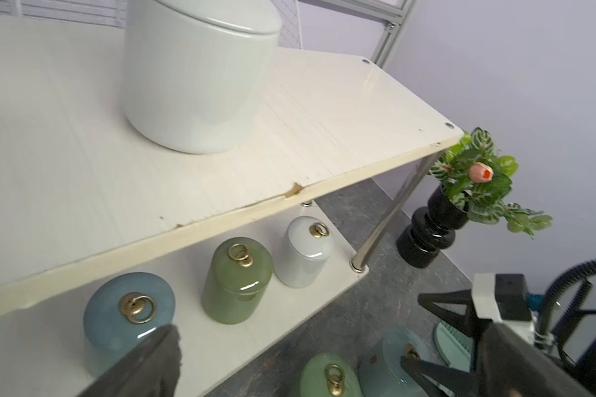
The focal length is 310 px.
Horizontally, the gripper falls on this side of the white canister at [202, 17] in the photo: right
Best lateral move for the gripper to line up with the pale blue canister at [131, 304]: left.
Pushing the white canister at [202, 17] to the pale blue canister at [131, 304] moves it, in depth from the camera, farther
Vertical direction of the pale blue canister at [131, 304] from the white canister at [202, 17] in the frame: down
